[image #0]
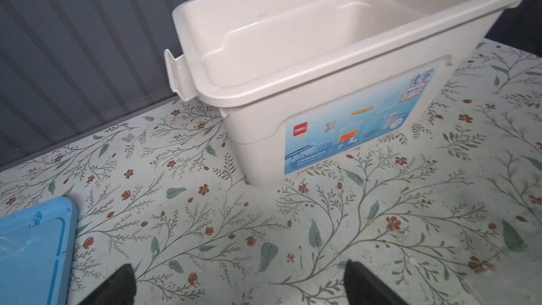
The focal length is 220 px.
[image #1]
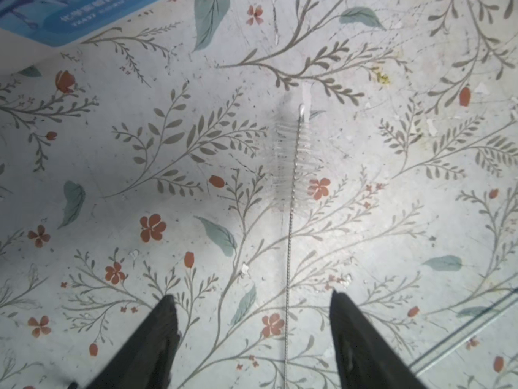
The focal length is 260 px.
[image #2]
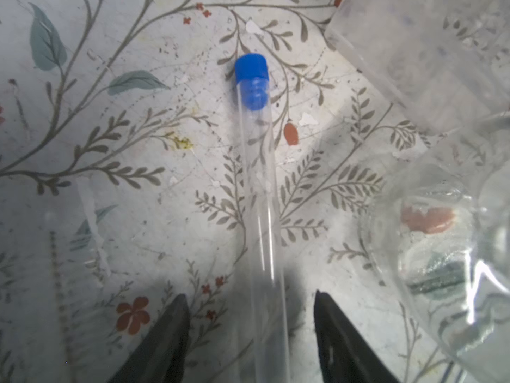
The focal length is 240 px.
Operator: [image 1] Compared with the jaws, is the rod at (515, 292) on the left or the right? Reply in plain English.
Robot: To grasp the rod at (515, 292), the jaws have to slide right.
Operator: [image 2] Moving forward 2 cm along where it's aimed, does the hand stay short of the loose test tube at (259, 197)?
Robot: Yes.
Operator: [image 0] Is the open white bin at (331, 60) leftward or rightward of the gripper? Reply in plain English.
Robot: Relative to the gripper, the open white bin at (331, 60) is on the right.
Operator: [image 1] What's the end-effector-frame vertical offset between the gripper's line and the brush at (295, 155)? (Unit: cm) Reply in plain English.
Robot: In the wrist camera image, the vertical offset of the brush at (295, 155) from the gripper's pointing line is 2.2 cm up.
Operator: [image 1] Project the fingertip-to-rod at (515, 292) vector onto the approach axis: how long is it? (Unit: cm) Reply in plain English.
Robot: Ignoring sideways offset, the rod at (515, 292) is ahead of the fingertips along the gripper's axis by 5.1 cm.
